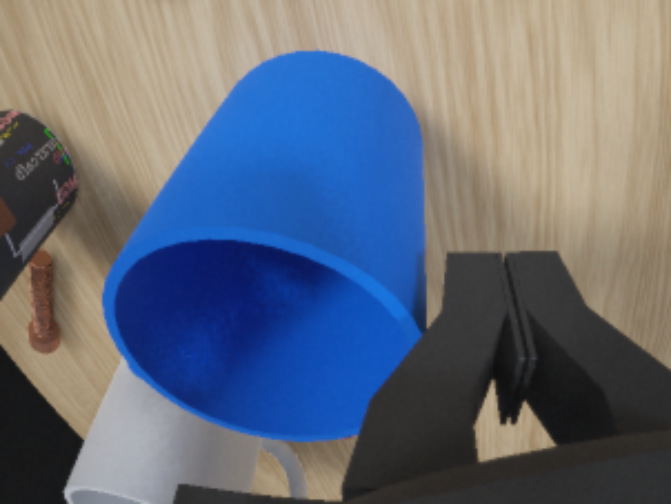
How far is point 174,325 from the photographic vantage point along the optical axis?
0.470 feet

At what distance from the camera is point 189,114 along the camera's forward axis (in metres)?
0.181

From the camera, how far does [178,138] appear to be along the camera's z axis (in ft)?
0.619

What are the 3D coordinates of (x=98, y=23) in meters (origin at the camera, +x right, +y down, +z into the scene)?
(-0.085, -0.075, 0.162)

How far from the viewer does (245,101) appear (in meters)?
0.138

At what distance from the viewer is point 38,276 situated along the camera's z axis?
9.12 inches

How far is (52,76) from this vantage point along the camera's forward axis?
0.585 feet

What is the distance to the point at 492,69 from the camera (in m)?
0.157

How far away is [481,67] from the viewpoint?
0.514 feet

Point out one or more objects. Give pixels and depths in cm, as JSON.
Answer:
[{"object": "mug", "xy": [269, 307], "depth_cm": 17.1}, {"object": "bolt", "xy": [43, 305], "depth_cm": 24.8}]
